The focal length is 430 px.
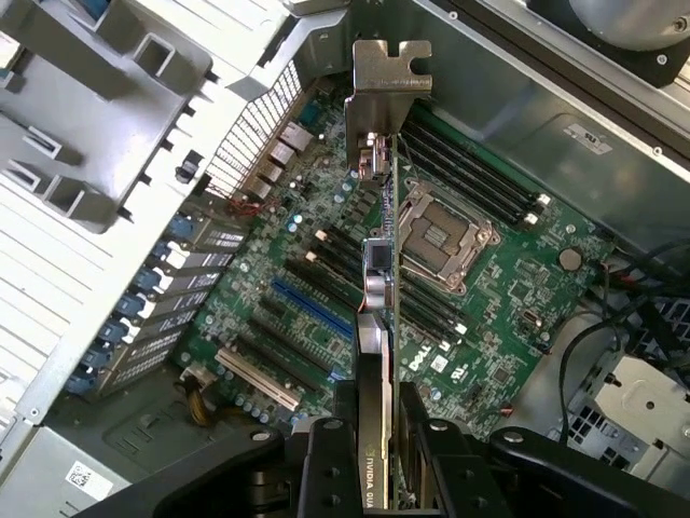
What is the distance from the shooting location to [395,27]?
0.286 meters

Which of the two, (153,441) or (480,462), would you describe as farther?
(153,441)

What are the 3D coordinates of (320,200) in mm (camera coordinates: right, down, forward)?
(-23, -58, 388)

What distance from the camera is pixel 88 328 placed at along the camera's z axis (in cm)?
24.4

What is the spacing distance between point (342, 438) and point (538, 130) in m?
0.281

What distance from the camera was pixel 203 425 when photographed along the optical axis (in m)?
0.335

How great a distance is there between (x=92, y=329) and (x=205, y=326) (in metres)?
0.151

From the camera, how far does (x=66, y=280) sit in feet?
1.367

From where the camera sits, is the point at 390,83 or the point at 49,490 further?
the point at 49,490

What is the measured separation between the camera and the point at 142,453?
0.905 feet

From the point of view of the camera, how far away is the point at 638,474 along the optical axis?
30.4 cm

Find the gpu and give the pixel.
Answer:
(380, 313)

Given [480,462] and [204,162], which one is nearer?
[480,462]

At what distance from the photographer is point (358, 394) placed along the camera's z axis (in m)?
0.147

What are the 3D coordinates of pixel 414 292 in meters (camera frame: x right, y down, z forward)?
(0.062, 0.026, 0.385)

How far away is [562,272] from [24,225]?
1.701 ft

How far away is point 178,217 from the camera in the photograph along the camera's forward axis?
0.269 m

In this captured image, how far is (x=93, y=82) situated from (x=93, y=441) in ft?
1.008
